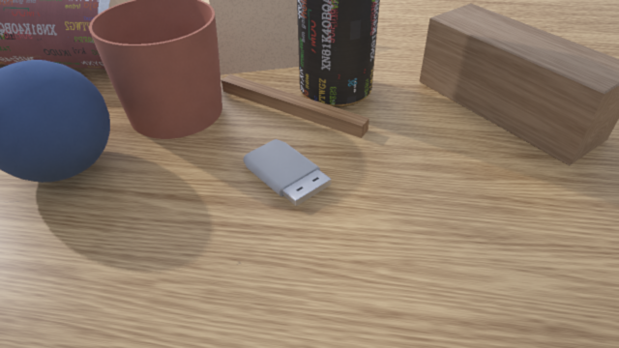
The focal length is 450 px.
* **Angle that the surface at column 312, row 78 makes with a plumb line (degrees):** 0
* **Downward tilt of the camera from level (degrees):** 42
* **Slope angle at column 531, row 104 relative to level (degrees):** 90
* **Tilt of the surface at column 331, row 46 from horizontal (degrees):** 90
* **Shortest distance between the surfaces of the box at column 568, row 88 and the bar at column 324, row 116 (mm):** 71
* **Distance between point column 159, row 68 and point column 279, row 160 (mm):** 86
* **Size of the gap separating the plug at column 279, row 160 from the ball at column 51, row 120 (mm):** 77
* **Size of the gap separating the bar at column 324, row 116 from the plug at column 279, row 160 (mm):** 34
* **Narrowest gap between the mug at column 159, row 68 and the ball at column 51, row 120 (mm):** 12
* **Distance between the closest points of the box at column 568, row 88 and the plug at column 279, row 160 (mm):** 122
